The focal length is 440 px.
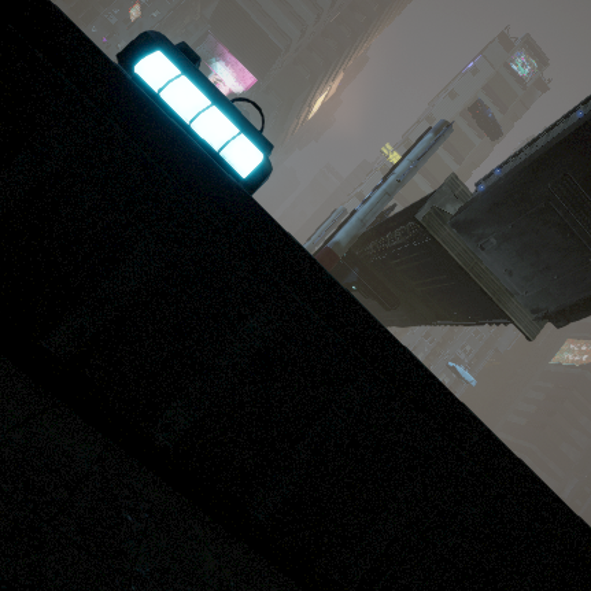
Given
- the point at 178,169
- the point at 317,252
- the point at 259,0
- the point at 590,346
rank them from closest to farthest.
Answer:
the point at 178,169 < the point at 317,252 < the point at 259,0 < the point at 590,346

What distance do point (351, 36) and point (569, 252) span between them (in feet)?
215

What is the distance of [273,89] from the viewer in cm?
6256

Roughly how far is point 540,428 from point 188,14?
82.9 metres

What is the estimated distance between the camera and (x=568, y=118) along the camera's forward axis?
38.6 ft

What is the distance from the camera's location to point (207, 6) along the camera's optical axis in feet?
201

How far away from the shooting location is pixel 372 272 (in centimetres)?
1968

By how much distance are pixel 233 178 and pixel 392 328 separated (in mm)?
74059

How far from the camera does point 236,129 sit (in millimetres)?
3490

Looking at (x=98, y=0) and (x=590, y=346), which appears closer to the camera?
(x=98, y=0)

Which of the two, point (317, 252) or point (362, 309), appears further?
point (317, 252)

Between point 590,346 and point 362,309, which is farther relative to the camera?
point 590,346

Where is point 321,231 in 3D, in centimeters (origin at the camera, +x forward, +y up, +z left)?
(3329, 472, -200)

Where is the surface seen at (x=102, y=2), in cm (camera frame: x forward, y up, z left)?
(5694, 3518, 2324)

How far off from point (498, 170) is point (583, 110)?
2451mm

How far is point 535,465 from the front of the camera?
68.8 meters

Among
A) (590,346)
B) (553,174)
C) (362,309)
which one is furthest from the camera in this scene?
(590,346)

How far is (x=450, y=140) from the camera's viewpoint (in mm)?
71001

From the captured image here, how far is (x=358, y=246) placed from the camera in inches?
822

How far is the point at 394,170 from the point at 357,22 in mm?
56541

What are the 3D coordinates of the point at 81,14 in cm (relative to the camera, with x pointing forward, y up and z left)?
(5617, 3327, 2541)

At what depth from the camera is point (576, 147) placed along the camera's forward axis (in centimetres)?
1080

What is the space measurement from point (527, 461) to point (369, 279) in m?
66.0
